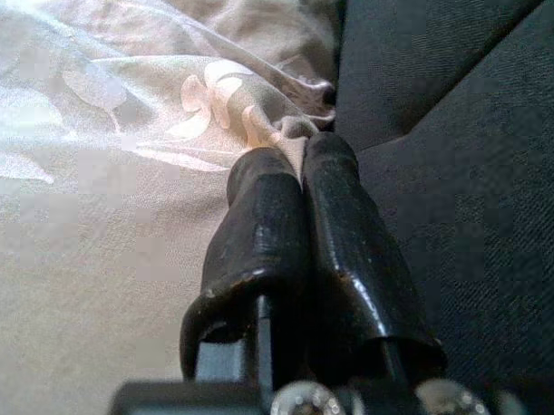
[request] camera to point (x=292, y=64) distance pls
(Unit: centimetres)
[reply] Approximately 29.8 cm
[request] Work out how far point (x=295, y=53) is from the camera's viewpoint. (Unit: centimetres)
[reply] Approximately 30.2 cm
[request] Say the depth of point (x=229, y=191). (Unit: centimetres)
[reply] Approximately 8.4 cm
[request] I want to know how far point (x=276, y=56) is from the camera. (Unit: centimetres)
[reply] Approximately 29.1 cm
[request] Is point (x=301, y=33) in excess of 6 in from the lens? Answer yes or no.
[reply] Yes
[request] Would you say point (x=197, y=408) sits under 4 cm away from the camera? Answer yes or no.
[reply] No
